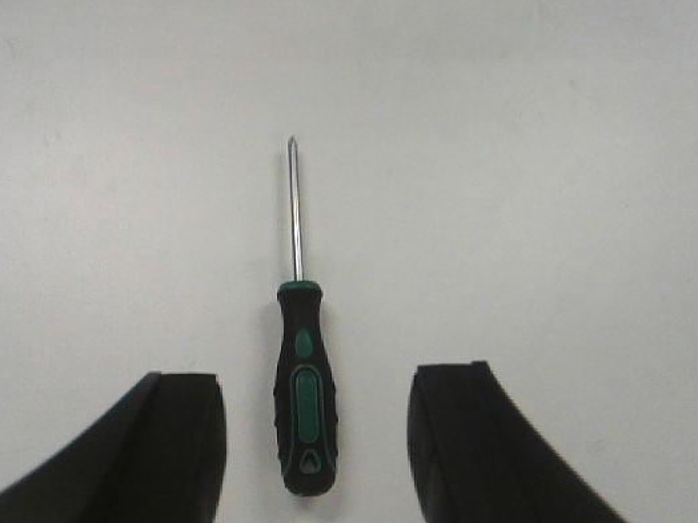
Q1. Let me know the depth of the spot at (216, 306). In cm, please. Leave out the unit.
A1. 37.7

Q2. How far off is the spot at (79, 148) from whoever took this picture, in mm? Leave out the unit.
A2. 403

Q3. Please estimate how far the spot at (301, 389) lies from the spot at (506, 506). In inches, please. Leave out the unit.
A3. 10.0

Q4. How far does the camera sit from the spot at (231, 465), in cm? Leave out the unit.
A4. 33.2

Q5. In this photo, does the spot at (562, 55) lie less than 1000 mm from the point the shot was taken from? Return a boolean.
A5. True

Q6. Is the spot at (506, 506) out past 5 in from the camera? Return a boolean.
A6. False

